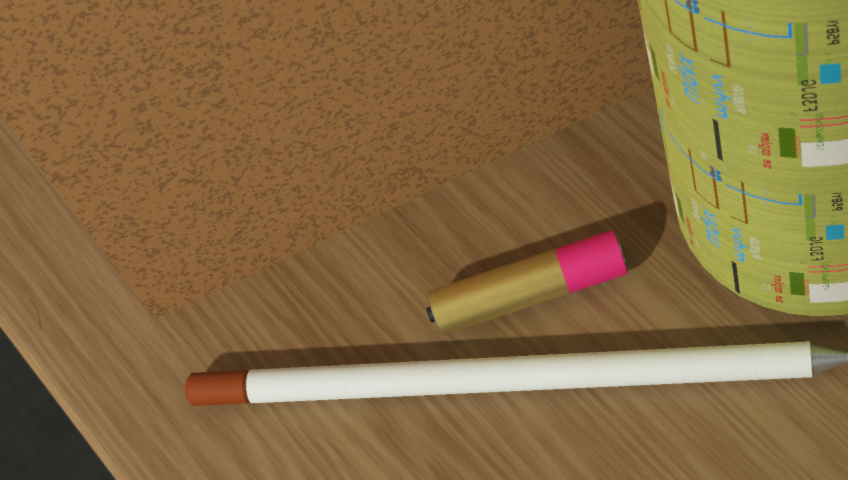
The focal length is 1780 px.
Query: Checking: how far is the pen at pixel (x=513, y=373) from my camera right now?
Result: It's roughly 0.386 meters from the lens.
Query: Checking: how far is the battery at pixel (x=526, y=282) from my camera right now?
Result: It's roughly 0.393 meters from the lens.
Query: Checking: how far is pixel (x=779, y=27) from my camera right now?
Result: It's roughly 0.291 meters from the lens.
